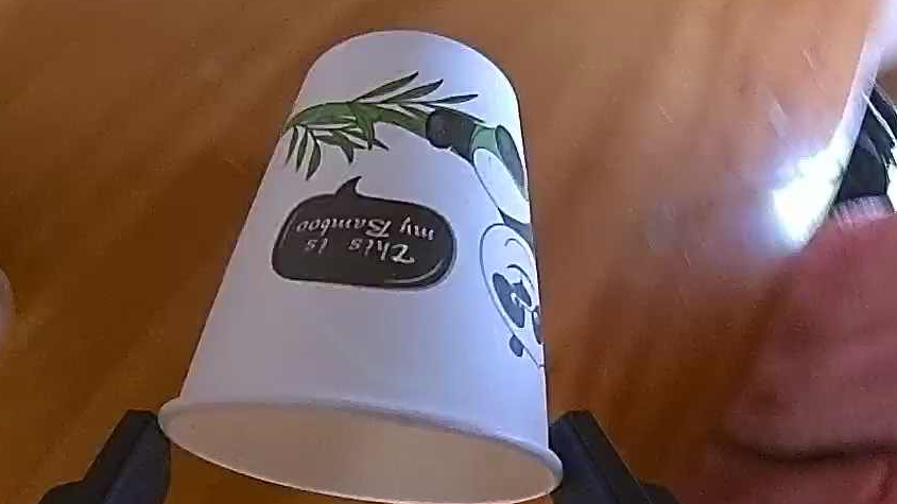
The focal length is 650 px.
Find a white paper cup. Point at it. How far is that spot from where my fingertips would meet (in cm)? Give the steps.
Where the fingertips would meet: at (351, 424), depth ~ 13.1 cm
White paper cup: at (371, 350), depth ~ 8.6 cm
Ahead = object depth - fingertip depth = 8.6 - 13.1 = -4.5 cm
Right of the fingertips ~ 0.3 cm
Down from the fingertips ~ -2.2 cm
Distance = sqrt(ahead**2 + right**2 + down**2) = sqrt((-4.5)**2 + 0.3**2 + (-2.2)**2) = 5.0 cm
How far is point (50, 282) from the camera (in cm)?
16.9
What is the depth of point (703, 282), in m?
0.207
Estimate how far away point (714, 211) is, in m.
0.215
